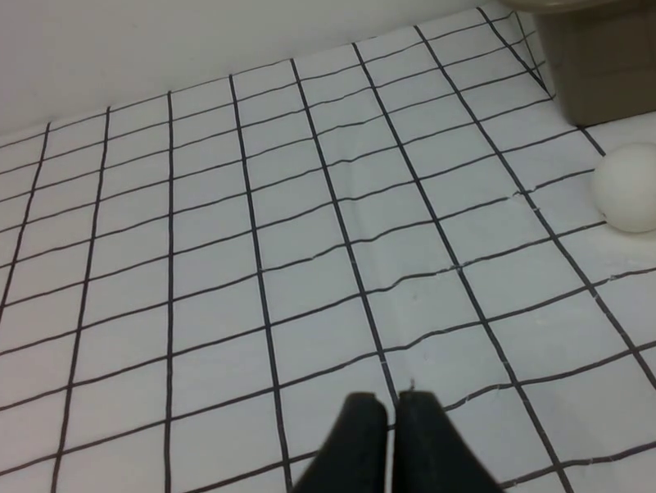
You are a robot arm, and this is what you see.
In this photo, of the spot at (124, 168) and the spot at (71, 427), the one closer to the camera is the spot at (71, 427).
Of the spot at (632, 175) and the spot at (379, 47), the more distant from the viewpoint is the spot at (379, 47).
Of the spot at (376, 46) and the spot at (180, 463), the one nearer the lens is the spot at (180, 463).
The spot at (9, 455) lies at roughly 0.315 m from the camera.
